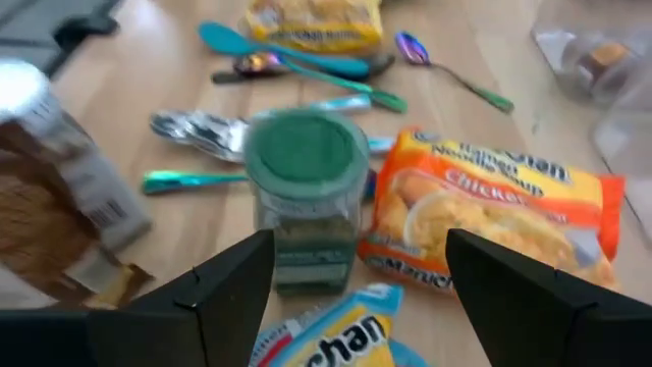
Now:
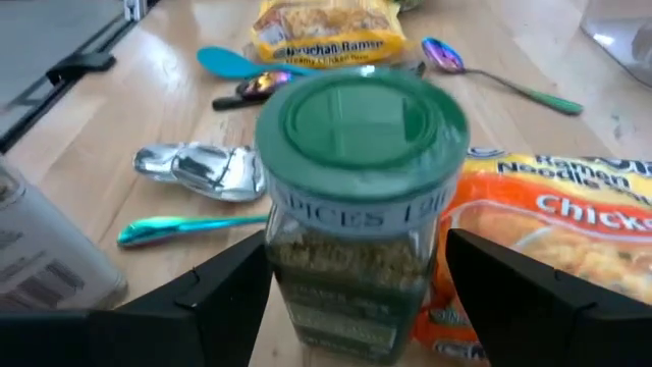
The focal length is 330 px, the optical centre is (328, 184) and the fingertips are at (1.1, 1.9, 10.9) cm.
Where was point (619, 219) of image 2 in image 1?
[491, 191]
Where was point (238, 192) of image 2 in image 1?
[238, 154]
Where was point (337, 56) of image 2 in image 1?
[322, 42]
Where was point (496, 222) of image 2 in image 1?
[418, 183]
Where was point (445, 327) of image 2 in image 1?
[372, 244]
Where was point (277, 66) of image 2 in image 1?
[269, 47]
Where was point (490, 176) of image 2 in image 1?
[422, 155]
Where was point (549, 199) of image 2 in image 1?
[453, 173]
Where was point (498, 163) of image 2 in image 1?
[432, 146]
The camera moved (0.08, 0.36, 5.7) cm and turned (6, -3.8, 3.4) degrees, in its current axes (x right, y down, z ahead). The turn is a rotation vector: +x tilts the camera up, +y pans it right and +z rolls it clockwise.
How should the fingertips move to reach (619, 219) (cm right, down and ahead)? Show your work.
Same point in image 1: (491, 191)
Lens distortion: small
Without the rotation = (491, 191) rotated by (-6, 3.8, -3.4) degrees = (522, 216)
Shift in x = 522 - 619 = -97 px
Pixels from centre = 522 - 328 = 194 px
Depth = (focal length * move right - pixels from centre * move ahead) / shift = (330 * 0.08 - 194 * 5.7) / (-97) = (26.4 - 1105.8) / (-97) = -1079.4 / (-97) = 11.1 cm
Right of the camera ~ 10.0 cm
Down from the camera ~ 1.2 cm
Offset = (right, down, depth) - fingertips = (10.0, 1.2, 11.1) - (1.1, 1.9, 10.9) = (8.9, -0.7, 0.2) cm
Would the fingertips close on that exact spot? no
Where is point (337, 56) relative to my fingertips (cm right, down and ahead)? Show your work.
Same point in image 1: (322, 42)
Lens distortion: small
Without the rotation = (322, 42) rotated by (-6, 3.8, -3.4) degrees = (337, 81)
Shift in y = 81 - 56 = 25 px
Pixels from centre = 81 - 184 = -103 px
Depth = (focal length * move down - pixels from centre * move ahead) / shift = (330 * 0.36 - (-103) * 5.7) / 25 = (118.8 - (-587.1)) / 25 = 705.9 / 25 = 28.2 cm
Right of the camera = (x - centre x) * depth / focal length = (337 - 328) * 28.2 / 330 = 0.8 cm
Down from the camera = (y - centre y) * depth / focal length = (56 - 184) * 28.2 / 330 = -10.9 cm
Offset = (right, down, depth) - fingertips = (0.8, -10.9, 28.2) - (1.1, 1.9, 10.9) = (-0.3, -12.8, 17.3) cm
Would the fingertips close on that exact spot? no
